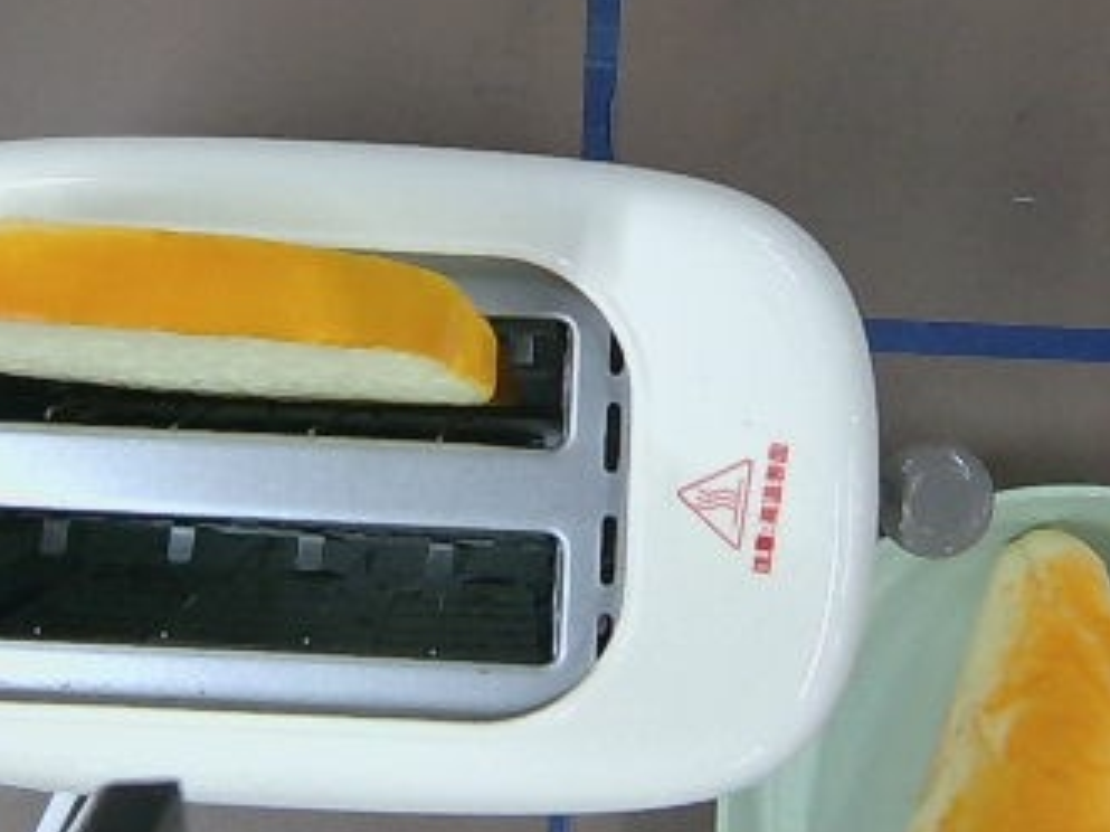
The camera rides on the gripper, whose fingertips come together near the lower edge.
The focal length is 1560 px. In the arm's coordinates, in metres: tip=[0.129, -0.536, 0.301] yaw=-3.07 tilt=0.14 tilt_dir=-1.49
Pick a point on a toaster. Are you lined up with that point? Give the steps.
Toaster: at (575, 592)
Spot straight below the gripper: (600, 560)
Offset right in the image ≈ -0.004 m
Offset up in the image ≈ -0.006 m
Image right, in the arm's axes = (cos(yaw), sin(yaw)) = (cos(-3.07), sin(-3.07)) = (-0.997, -0.072)
Image up, in the arm's axes = (-sin(yaw), cos(yaw)) = (0.072, -0.997)
Move = offset right × image right + offset up × image up = -0.004 × (-0.997, -0.072) + (-0.006) × (0.072, -0.997) = (0.004, 0.006) m
New position = tip + move = (0.129, -0.536) + (0.004, 0.006) = (0.133, -0.530) m
Length of the move = √(0.004² + 0.006²) = 0.007 m
Lined up (within 0.02 m)? 0.007 < 0.02, so yes
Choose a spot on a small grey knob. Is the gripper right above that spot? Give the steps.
Small grey knob: at (940, 494)
Spot straight below the gripper: (600, 560)
Offset right in the image ≈ 0.072 m
Offset up in the image ≈ 0.008 m
Image right, in the arm's axes = (cos(yaw), sin(yaw)) = (cos(-3.07), sin(-3.07)) = (-0.997, -0.072)
Image up, in the arm's axes = (-sin(yaw), cos(yaw)) = (0.072, -0.997)
Move = offset right × image right + offset up × image up = 0.072 × (-0.997, -0.072) + 0.008 × (0.072, -0.997) = (-0.071, -0.013) m
New position = tip + move = (0.129, -0.536) + (-0.071, -0.013) = (0.058, -0.549) m
Length of the move = √((-0.071)² + (-0.013)²) = 0.072 m
Lined up (within 0.02 m)? 0.072 ≥ 0.02, so no
